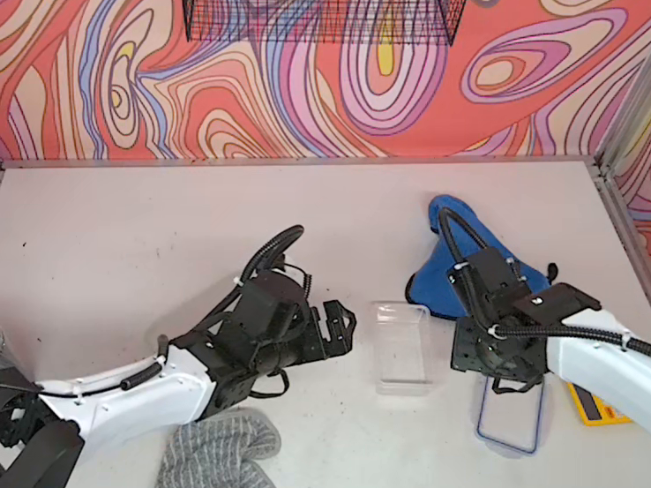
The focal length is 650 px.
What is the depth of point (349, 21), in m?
1.047
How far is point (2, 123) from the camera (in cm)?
118.3
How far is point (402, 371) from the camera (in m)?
0.955
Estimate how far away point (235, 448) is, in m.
0.845
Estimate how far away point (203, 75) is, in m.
1.117
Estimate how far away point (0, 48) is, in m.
1.069
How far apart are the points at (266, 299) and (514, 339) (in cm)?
24.5
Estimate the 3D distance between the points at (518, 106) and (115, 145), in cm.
74.6
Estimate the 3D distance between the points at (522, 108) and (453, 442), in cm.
61.7
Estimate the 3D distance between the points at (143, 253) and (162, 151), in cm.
24.5
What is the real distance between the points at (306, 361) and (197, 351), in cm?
18.7
